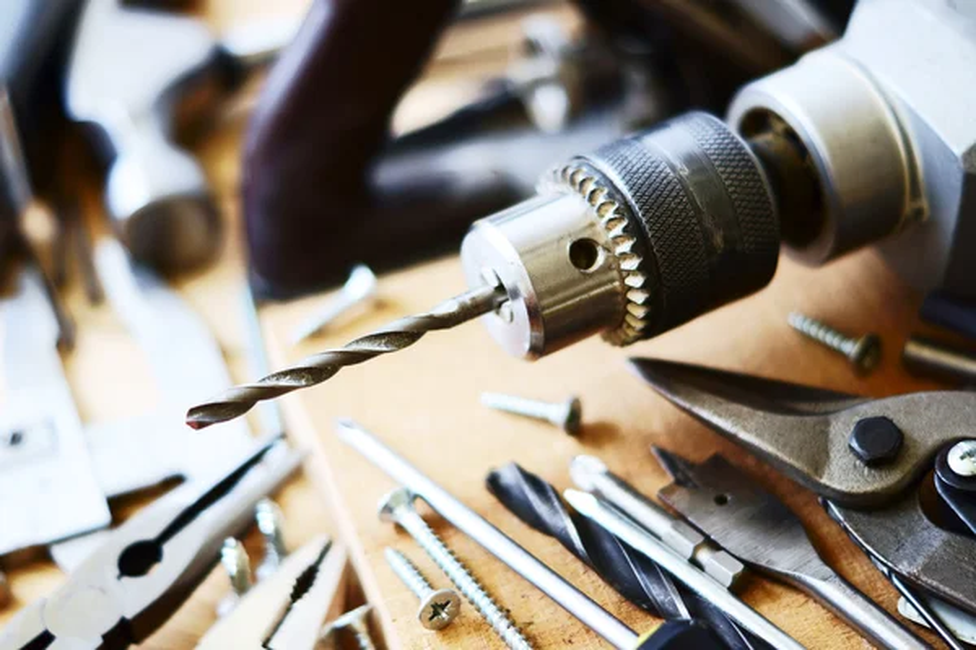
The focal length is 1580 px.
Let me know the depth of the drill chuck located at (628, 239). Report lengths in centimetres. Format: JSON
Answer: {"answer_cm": 32.6}
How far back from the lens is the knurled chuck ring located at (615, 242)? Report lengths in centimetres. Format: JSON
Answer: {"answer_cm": 32.7}
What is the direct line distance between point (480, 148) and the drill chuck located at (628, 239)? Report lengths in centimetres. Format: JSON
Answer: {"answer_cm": 12.4}
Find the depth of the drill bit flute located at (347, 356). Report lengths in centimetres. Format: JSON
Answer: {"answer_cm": 31.9}
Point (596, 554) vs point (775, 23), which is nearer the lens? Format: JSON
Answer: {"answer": "point (596, 554)"}
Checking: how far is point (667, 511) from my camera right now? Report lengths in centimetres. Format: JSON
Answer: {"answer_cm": 34.0}
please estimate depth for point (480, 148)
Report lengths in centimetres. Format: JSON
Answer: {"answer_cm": 44.2}
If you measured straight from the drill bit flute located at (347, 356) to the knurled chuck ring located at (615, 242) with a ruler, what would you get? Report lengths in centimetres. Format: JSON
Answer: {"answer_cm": 6.0}
